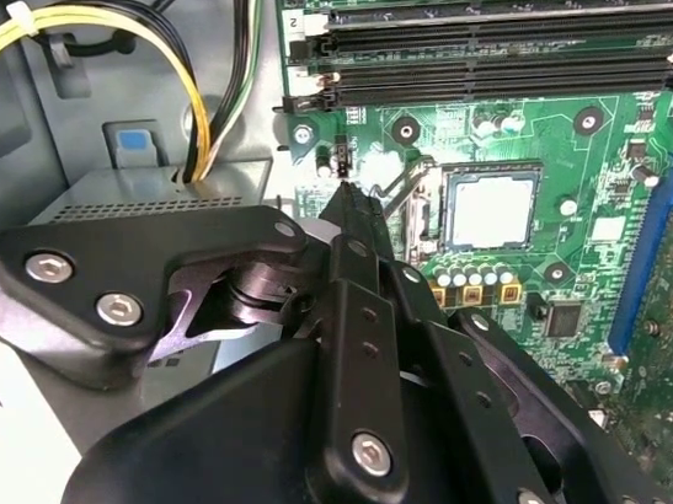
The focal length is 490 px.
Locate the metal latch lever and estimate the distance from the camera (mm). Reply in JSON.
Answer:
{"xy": [401, 182], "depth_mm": 216}

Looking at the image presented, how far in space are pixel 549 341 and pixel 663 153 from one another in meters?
0.108

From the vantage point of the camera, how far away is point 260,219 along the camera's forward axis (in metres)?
0.115

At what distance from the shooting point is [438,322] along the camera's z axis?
0.116 m

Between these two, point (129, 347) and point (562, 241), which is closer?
point (129, 347)

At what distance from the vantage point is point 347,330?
0.293ft

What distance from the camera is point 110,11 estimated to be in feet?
0.430

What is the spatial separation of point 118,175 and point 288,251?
14.0cm

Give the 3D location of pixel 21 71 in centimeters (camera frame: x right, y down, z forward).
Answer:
(-13.3, -7.6, 19.8)

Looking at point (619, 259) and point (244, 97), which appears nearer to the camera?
point (244, 97)

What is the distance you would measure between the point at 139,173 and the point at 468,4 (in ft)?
0.498

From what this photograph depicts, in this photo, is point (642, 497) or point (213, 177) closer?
point (642, 497)

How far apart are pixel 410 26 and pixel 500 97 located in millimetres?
47

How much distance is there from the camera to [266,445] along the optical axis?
68mm

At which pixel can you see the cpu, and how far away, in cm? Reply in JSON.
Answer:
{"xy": [489, 208], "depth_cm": 21.8}

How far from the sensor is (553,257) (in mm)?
237

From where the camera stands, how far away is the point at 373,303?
10.2 centimetres

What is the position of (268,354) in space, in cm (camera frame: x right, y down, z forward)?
(-1.2, 1.8, 8.4)

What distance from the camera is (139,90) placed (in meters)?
0.206
